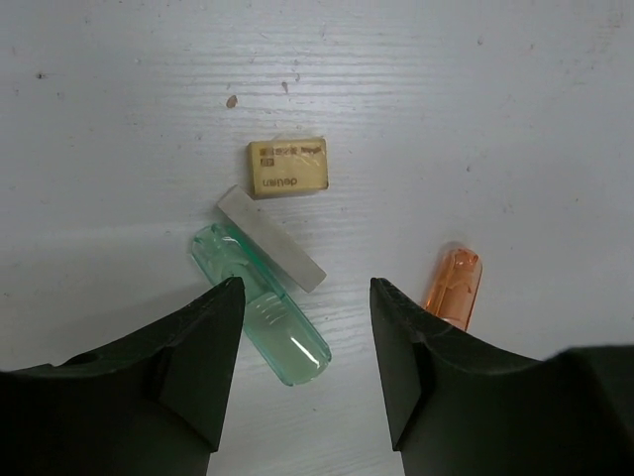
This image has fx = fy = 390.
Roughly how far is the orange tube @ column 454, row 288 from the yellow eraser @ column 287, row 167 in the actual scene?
4in

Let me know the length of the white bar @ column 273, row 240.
2in

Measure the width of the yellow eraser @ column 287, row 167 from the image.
1in

